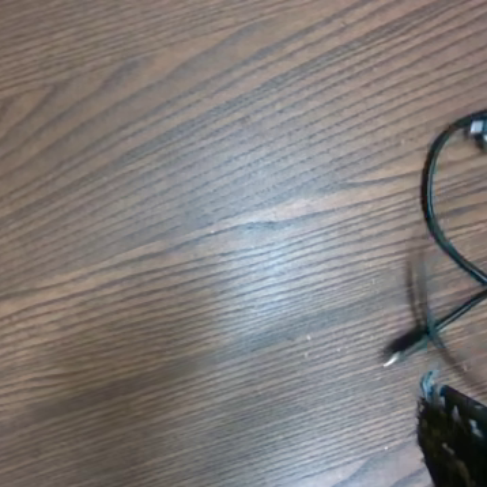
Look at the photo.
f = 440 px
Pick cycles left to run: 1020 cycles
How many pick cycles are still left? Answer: There are 1020 cycles left.
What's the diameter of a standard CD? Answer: 120 mm
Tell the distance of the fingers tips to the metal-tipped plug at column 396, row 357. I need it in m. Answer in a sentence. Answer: From the fingertips, the distance to the metal-tipped plug at column 396, row 357 comes to 0.211 meters.
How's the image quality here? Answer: Somewhat soft, with a bright glare patch
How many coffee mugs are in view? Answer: There are no coffee mugs in view.
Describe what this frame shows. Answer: A brown wood-grain surface with a black cable lying along the right side and part of a dark gripper in the lower right corner.
